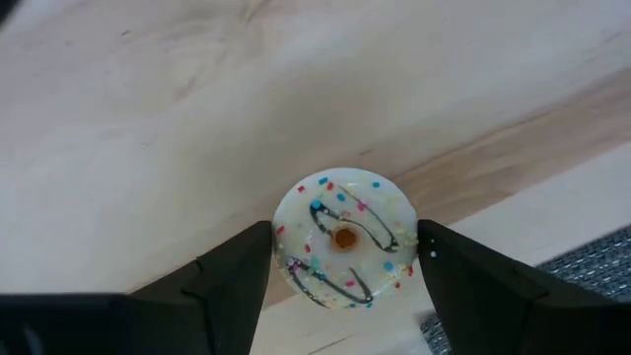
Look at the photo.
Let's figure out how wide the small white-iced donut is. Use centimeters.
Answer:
Roughly 4.6 centimeters.
